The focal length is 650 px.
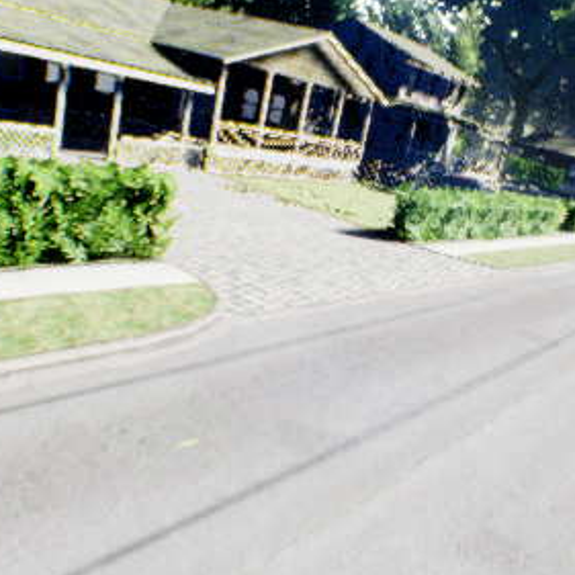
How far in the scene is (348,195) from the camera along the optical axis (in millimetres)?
30560

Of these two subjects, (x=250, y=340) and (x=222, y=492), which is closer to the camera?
(x=222, y=492)

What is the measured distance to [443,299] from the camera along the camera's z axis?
1578 cm

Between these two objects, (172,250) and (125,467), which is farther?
(172,250)

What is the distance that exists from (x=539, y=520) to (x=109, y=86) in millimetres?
38707

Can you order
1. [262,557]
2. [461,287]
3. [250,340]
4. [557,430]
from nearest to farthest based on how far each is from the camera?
[262,557] < [557,430] < [250,340] < [461,287]

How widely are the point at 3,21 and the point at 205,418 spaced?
744 inches

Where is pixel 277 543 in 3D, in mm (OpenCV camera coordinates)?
(-43, 2406, 6312)

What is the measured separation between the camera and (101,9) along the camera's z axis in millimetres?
28943

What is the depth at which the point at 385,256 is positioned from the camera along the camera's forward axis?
1912 centimetres

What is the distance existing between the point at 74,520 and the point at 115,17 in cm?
2657

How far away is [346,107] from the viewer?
44.5 meters

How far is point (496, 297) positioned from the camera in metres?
17.0

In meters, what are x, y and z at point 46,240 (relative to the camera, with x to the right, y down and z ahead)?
(-4.31, -0.88, 13.52)

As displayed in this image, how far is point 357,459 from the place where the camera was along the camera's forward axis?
26.1 feet

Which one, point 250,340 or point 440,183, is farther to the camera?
point 440,183

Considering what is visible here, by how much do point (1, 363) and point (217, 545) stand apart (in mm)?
4051

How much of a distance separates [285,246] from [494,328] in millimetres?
6353

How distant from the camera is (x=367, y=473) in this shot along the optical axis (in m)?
7.67

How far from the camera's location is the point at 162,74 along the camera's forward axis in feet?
81.8

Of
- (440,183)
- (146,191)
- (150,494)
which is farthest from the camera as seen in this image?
(440,183)

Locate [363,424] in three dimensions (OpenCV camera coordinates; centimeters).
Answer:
(107, 186, 884)

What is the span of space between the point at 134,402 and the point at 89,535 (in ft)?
8.33
